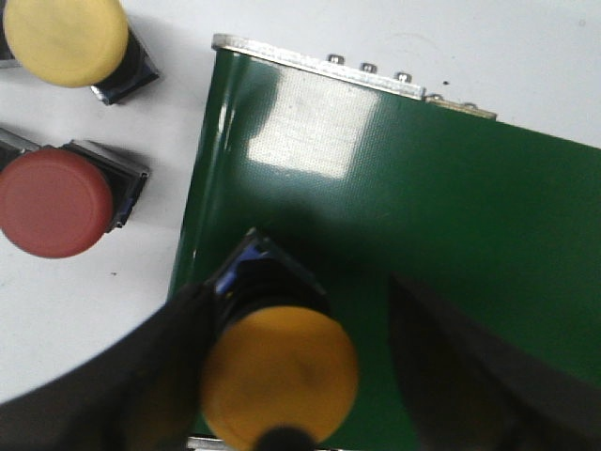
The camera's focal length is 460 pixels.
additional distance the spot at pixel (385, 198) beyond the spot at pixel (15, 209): 2.5 centimeters
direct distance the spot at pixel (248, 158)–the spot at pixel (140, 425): 11.2 centimeters
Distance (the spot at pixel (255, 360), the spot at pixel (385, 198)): 9.9 centimeters
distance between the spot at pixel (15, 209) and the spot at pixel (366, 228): 12.7 centimeters
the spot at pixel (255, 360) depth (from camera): 10.4 centimeters
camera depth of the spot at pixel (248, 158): 17.4 centimeters
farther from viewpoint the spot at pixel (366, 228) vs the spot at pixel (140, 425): The spot at pixel (366, 228)
